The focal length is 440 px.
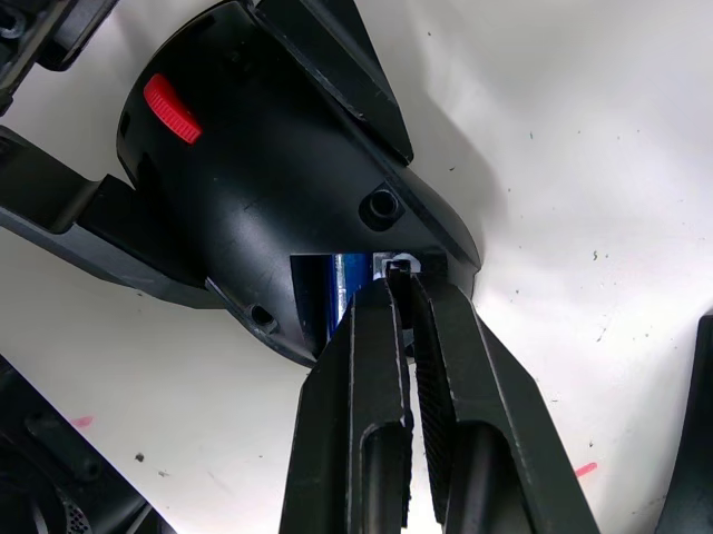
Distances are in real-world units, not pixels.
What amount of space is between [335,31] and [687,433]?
141mm

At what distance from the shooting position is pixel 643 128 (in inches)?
4.29

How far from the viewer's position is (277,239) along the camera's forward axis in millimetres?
101

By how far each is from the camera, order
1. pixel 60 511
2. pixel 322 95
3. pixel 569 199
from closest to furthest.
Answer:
pixel 322 95 < pixel 569 199 < pixel 60 511

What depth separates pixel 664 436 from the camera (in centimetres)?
12.9

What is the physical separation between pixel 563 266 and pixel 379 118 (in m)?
0.066

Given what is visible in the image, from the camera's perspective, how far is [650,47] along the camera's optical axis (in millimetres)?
104

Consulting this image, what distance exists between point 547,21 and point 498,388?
0.092 metres

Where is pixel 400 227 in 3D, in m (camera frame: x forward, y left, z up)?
(0.099, -0.010, 0.008)

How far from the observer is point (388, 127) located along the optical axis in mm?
100

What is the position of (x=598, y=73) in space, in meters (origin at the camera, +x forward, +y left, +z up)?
(0.107, -0.060, 0.047)

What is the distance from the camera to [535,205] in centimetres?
11.8

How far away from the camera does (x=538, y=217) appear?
0.119 meters

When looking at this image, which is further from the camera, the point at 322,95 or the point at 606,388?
the point at 606,388

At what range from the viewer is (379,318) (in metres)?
0.083

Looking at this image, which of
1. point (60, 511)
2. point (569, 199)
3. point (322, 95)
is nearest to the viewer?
point (322, 95)

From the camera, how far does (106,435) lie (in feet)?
0.534

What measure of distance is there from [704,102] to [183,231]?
133mm

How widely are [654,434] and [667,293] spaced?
1.75 inches

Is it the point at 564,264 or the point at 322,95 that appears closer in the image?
the point at 322,95

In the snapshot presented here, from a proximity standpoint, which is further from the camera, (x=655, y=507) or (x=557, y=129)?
(x=655, y=507)

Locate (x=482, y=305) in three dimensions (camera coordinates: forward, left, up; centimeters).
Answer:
(12.7, -3.7, -1.2)

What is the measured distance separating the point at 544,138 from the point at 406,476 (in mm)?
91
